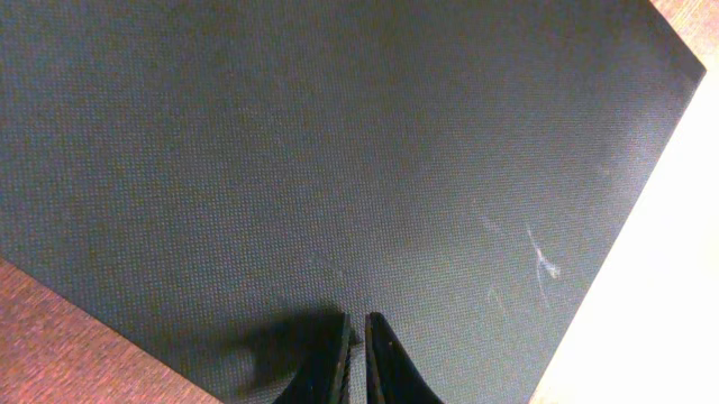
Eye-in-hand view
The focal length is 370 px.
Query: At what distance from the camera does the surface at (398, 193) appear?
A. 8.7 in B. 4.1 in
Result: B. 4.1 in
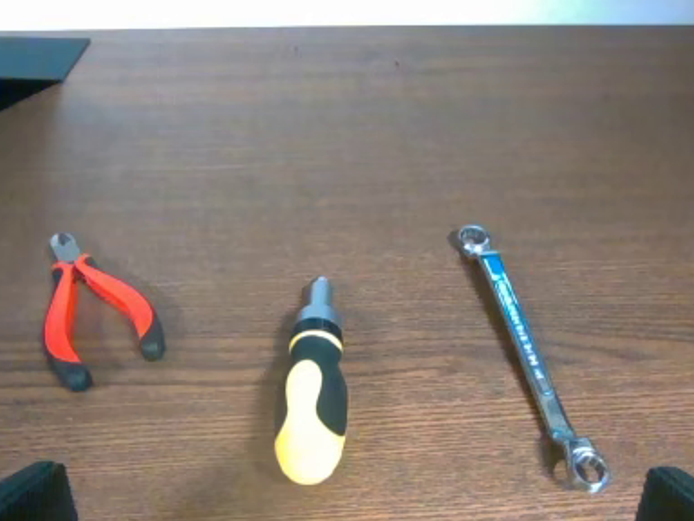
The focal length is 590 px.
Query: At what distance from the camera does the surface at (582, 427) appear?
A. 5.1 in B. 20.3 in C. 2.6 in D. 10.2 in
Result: D. 10.2 in
